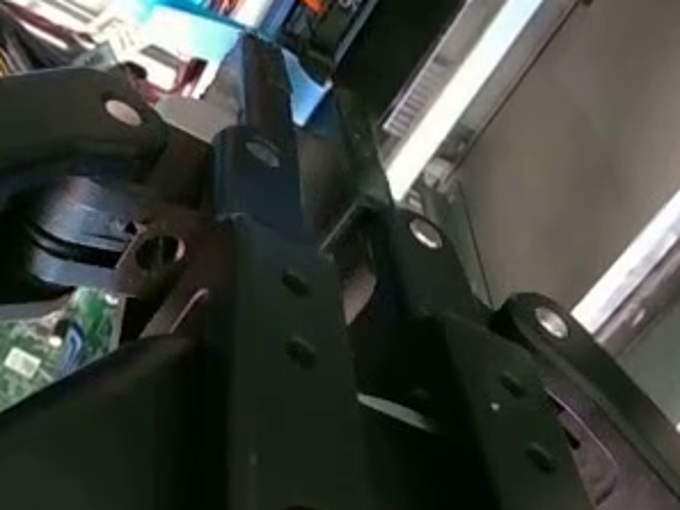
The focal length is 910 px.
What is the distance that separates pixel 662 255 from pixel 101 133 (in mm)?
105

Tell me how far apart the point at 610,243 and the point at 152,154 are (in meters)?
0.135

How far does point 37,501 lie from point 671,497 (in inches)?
2.70

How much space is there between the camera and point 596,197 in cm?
23.1

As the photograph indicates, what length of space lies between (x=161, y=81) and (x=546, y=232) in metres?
0.119

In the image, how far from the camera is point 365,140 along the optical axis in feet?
0.474

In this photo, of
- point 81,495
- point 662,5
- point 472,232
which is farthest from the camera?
point 472,232

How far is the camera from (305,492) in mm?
70

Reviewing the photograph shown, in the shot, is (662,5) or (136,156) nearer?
(136,156)

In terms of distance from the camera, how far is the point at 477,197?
30.5 centimetres

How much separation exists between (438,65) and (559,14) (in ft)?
0.520

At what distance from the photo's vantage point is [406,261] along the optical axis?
0.118 m

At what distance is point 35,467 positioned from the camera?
68mm

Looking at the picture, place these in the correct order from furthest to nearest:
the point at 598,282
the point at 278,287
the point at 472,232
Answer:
the point at 472,232
the point at 598,282
the point at 278,287

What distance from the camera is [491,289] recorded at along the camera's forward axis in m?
0.266

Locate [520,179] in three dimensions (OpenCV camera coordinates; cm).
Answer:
(5.4, -2.3, 28.1)

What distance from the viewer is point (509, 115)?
313mm

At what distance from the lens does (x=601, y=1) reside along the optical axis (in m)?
0.281

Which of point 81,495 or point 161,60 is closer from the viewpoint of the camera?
point 81,495

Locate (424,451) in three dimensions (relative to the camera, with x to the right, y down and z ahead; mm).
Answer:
(8, 19, 92)

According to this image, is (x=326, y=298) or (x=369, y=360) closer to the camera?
(x=326, y=298)

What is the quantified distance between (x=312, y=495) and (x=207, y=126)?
0.214 feet

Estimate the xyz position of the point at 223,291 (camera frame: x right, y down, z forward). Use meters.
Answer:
(-0.012, 0.004, 0.089)
